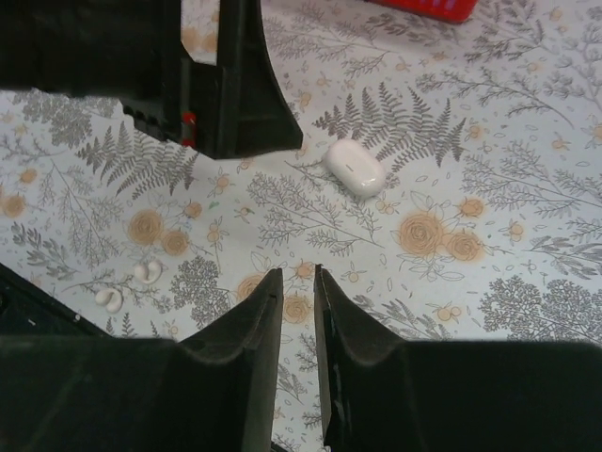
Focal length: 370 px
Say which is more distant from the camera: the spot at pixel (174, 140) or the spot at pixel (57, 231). the spot at pixel (57, 231)
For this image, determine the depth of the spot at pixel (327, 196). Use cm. 38.2 centimeters
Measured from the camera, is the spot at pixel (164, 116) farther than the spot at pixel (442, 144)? no
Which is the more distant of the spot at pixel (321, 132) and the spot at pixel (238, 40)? the spot at pixel (321, 132)
